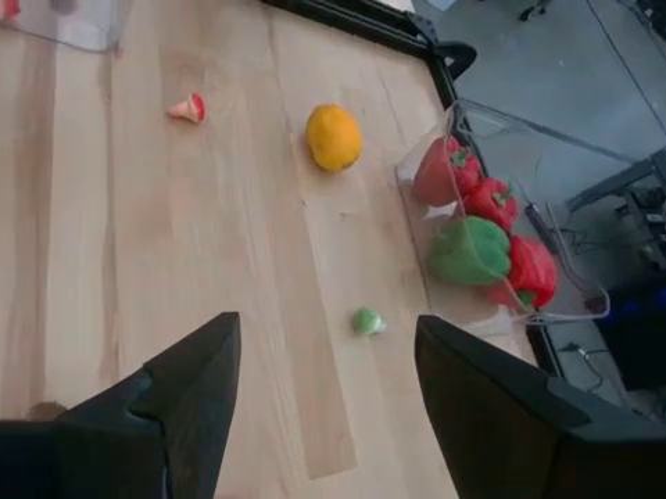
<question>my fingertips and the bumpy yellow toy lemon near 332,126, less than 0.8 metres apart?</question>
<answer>Yep.</answer>
